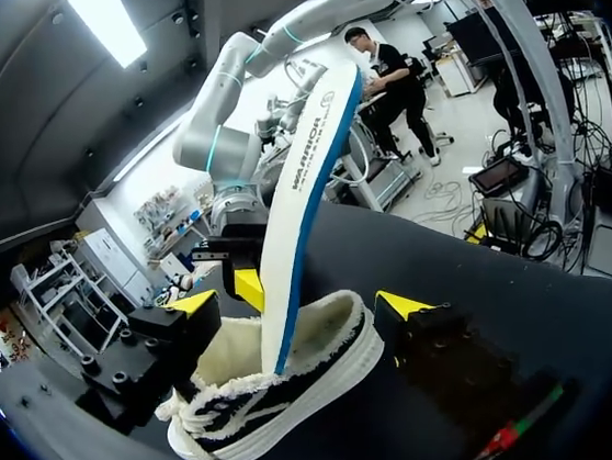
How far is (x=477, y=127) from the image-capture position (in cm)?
174.3

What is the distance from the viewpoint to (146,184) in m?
3.846

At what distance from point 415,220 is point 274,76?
411.5 cm

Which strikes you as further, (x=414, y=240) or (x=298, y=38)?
(x=298, y=38)

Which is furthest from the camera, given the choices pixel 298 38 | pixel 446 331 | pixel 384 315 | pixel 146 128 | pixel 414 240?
pixel 146 128

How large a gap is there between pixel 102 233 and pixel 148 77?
116.90 inches

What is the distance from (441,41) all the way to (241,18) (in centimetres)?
483.9

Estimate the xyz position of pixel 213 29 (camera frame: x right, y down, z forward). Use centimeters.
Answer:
(-138.6, -300.3, 229.4)

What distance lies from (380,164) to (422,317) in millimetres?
1807

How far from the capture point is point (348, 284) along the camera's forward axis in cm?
27.5

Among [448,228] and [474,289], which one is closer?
[474,289]

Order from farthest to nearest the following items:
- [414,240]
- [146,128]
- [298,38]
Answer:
1. [146,128]
2. [298,38]
3. [414,240]

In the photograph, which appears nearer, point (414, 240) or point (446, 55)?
point (414, 240)

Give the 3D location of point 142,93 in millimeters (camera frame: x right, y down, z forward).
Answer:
(-3007, -2439, 2901)

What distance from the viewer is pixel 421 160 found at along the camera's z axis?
79.77 inches

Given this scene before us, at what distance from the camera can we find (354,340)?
16.3cm

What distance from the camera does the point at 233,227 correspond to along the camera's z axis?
27.0cm

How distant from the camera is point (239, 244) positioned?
9.95 inches

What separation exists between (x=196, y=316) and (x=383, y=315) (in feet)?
0.272

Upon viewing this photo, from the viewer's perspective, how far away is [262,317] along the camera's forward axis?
17.5 centimetres

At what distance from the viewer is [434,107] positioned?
9.752 ft

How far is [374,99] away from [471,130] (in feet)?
3.614

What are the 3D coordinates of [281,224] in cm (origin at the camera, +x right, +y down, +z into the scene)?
(-1.6, -0.4, 15.3)
